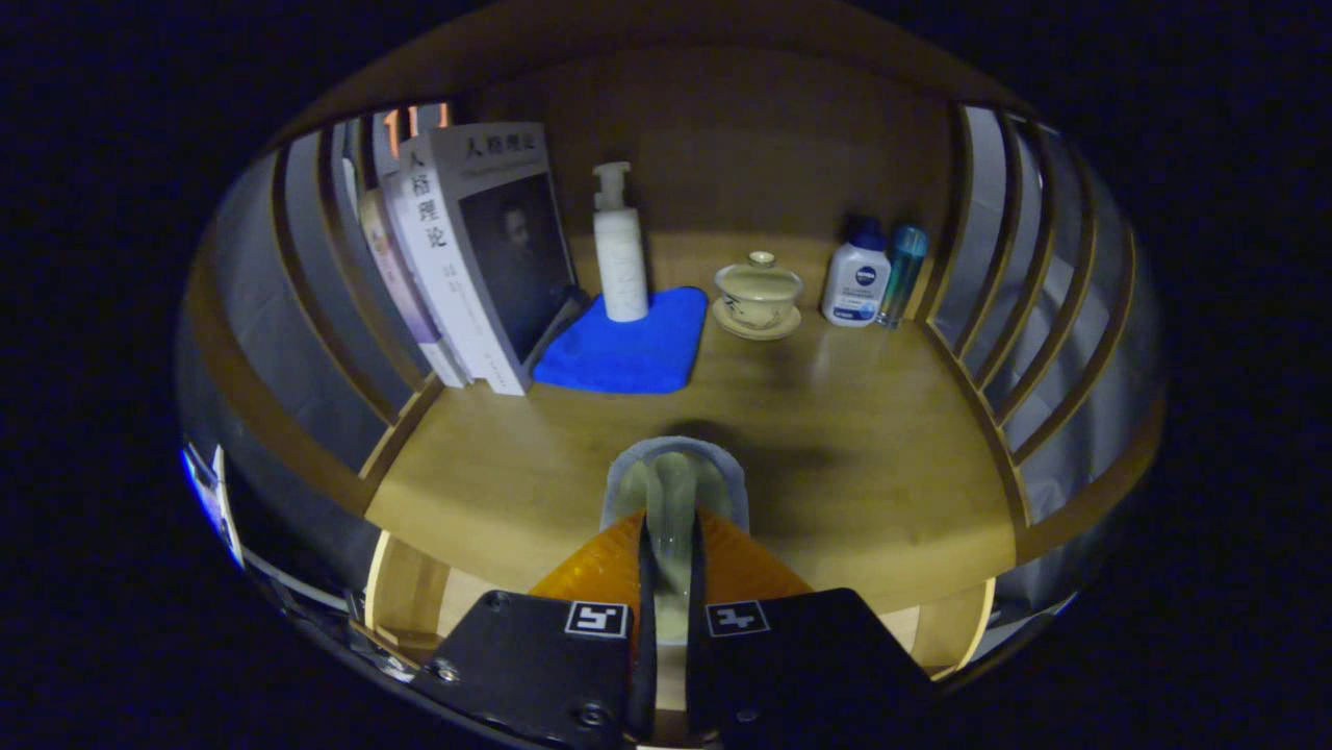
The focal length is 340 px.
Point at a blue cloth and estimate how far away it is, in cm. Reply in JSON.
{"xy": [608, 357], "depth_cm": 27.7}
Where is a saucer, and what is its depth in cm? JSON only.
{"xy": [784, 329], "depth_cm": 30.4}
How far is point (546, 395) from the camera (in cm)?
27.5
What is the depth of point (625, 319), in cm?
33.1
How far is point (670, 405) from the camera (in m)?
0.26
